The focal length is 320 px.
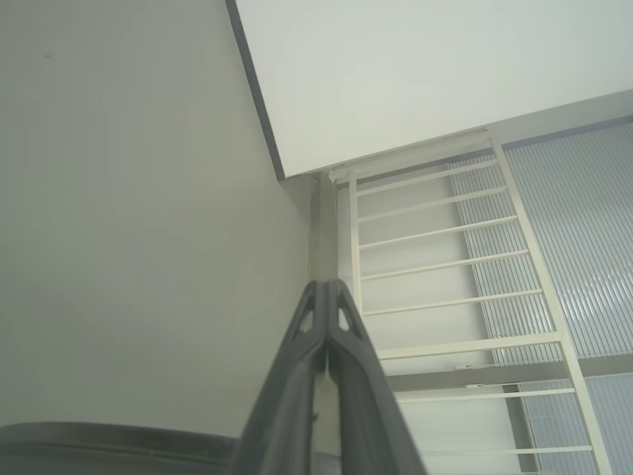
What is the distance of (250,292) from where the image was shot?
1057 mm

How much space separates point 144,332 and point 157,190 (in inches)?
13.08

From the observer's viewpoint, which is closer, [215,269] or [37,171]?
[37,171]

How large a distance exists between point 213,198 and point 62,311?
0.507 meters

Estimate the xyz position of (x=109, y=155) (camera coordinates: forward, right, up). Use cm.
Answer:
(70.7, -44.5, 17.6)

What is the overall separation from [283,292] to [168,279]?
0.525m

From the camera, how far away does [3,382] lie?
1.529ft

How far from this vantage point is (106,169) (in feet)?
2.277

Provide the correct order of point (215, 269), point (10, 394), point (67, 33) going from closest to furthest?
point (10, 394) < point (67, 33) < point (215, 269)

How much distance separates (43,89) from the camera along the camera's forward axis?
1.974ft

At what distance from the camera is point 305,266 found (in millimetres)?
1467

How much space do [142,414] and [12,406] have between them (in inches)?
8.91

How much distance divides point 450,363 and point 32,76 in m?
1.377

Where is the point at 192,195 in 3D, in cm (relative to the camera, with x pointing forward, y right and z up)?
(90.7, -34.1, 11.5)

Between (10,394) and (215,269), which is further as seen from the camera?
(215,269)

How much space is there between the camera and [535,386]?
1029mm

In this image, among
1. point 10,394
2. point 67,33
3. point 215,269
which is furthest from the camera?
point 215,269

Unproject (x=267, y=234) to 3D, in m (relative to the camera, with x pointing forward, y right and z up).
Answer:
(1.225, -0.183, 0.010)

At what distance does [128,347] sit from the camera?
65.3 centimetres

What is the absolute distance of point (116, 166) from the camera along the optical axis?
715mm

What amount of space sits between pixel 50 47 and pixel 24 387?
619mm

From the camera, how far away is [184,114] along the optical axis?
95.4 cm

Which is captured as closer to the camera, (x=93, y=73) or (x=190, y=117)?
(x=93, y=73)
